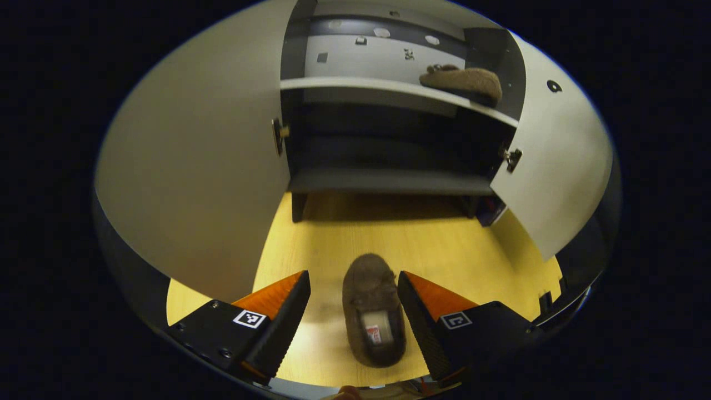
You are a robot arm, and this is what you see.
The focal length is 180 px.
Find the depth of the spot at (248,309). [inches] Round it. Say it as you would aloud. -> Three inches.
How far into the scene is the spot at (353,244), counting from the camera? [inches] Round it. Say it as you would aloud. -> Fourteen inches.
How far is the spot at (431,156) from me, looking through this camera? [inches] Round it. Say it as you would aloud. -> Eighteen inches.
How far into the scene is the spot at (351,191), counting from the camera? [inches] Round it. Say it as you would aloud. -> Thirteen inches.
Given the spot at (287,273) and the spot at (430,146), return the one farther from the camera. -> The spot at (430,146).
